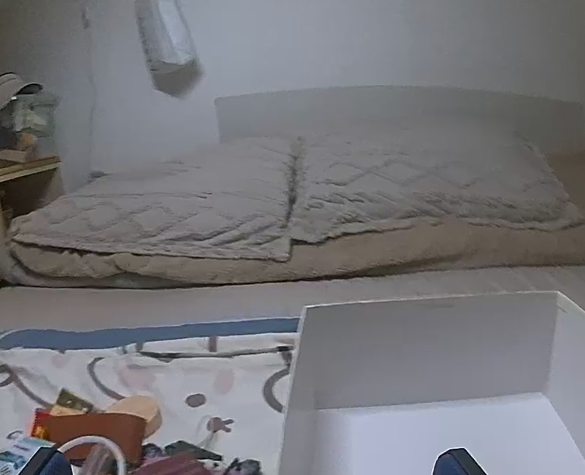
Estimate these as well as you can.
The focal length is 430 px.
The straight-line distance between the surface at (281, 329) and the surface at (575, 284) is 22.7 inches.
From the viewpoint of this photo, the surface at (167, 166) is 44.2 inches away.
The straight-line distance between the surface at (127, 116) and the surface at (66, 419) is 43.5 inches.
The surface at (575, 284) lies at roughly 27.4 inches from the camera.
The picture puts the surface at (111, 471) at a depth of 11.3 inches.
Between the surface at (281, 329) and the surface at (127, 116), the object deeper in the scene is the surface at (127, 116).
Of the surface at (66, 419) and the surface at (457, 59), the shallower in depth is the surface at (66, 419).
